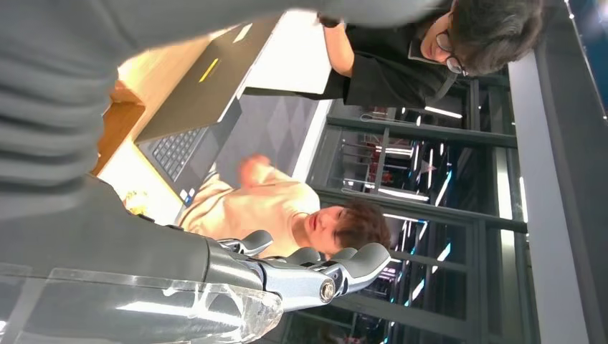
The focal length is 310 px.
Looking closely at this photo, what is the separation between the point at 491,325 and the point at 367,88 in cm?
277.6

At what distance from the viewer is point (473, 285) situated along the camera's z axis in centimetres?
284.6

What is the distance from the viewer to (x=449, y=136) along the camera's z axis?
3.576 m

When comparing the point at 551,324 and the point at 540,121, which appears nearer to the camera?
the point at 551,324

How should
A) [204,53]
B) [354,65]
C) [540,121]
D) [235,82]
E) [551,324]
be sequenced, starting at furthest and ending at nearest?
[540,121]
[551,324]
[354,65]
[204,53]
[235,82]

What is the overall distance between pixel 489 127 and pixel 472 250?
1574 millimetres

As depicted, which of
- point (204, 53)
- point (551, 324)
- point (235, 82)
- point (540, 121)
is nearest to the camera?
point (235, 82)

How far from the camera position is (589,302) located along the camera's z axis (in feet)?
7.844

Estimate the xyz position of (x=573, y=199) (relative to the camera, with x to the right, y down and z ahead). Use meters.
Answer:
(2.407, 0.210, 2.717)

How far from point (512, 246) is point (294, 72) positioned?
308.9 cm

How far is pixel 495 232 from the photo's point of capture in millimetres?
3072

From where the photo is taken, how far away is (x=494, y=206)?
3234 mm

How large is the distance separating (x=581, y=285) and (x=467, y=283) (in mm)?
830

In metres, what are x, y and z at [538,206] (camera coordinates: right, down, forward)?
(2.197, 0.281, 2.851)

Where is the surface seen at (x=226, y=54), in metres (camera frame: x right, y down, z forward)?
(-0.148, -0.236, 0.597)

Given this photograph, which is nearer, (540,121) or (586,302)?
(586,302)

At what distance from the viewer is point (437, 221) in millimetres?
3246

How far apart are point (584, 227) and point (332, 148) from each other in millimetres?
2436

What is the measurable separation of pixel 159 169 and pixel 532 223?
10.683 feet

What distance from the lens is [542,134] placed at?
311.9 centimetres

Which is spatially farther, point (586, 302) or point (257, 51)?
point (586, 302)

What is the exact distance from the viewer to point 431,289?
3.017m

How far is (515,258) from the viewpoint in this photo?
290.6cm
